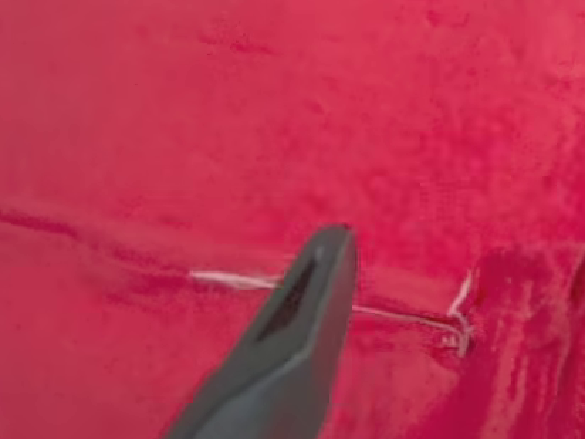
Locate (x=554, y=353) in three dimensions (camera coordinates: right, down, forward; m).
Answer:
(0.048, 0.025, 0.125)

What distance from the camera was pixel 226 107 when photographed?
188 mm

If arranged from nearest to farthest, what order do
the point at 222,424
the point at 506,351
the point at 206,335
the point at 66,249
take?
the point at 222,424
the point at 506,351
the point at 206,335
the point at 66,249

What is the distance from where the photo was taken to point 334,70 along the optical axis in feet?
0.600

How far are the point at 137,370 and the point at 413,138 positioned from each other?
78 mm

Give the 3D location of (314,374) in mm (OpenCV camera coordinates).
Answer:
(3, 19, 87)

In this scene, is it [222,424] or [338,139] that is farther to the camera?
[338,139]

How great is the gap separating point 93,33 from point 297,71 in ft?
0.234

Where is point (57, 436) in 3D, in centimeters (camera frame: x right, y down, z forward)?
(-4.6, 4.4, 15.8)

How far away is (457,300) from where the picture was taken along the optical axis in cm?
13.8

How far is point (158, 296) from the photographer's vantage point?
0.165 meters

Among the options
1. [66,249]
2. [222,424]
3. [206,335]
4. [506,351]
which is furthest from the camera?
[66,249]

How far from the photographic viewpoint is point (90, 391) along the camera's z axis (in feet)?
0.526

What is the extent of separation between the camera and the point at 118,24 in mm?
222

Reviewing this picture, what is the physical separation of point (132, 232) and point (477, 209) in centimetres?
8.0

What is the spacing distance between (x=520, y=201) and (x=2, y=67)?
0.161 meters

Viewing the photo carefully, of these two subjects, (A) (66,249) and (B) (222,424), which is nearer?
(B) (222,424)

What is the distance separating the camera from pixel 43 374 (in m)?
0.166

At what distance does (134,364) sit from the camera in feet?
0.523

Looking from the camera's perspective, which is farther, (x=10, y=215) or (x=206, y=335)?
(x=10, y=215)

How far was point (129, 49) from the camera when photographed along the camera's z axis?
214mm

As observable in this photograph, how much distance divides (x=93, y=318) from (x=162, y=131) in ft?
0.167

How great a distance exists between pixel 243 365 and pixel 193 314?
78mm
